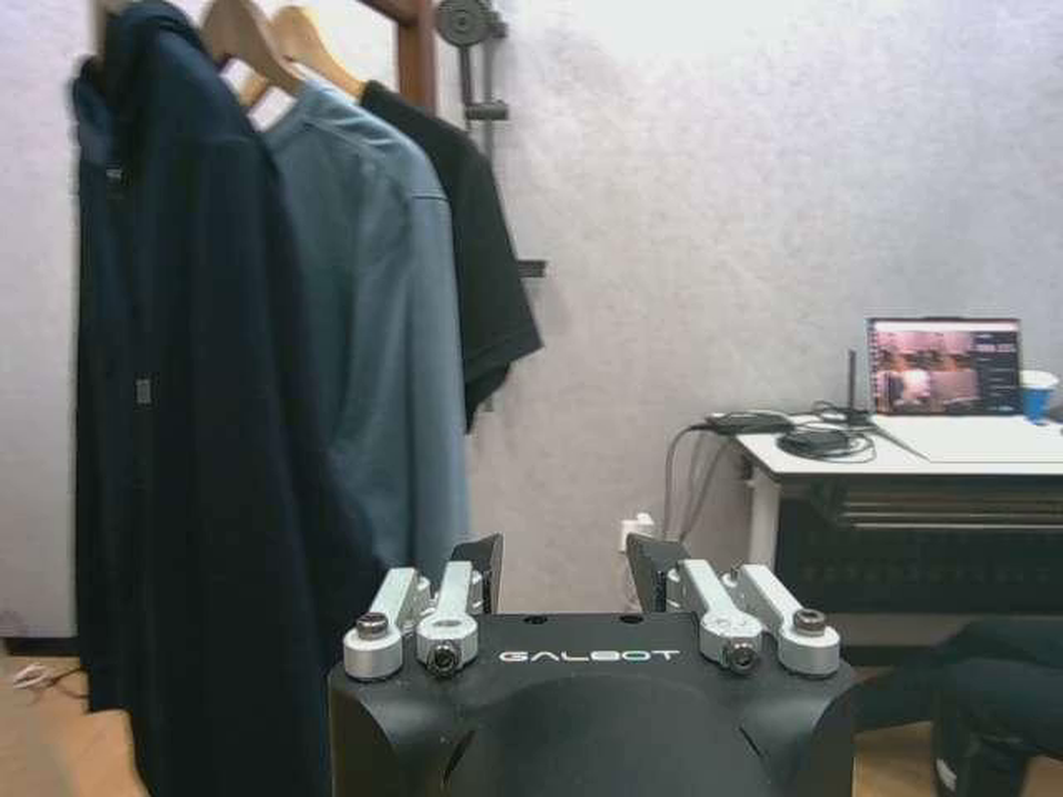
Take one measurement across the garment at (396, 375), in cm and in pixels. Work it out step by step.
Physical span ≈ 36.1 cm
Opposite edges: (340, 93), (436, 577)
Apparent span = √((436 − 340)² + (577 − 93)²) = 493 px
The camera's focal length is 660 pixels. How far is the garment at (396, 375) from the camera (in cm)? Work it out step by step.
Depth = focal length × physical span ÷ apparent span = 660 × 36.1 ÷ 493 = 48.3 cm
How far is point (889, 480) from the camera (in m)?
1.21
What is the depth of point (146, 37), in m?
0.36
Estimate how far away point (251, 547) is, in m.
0.35
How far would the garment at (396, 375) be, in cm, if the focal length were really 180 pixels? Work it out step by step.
Depth = focal length × physical span ÷ apparent span = 180 × 36.1 ÷ 493 = 13.2 cm
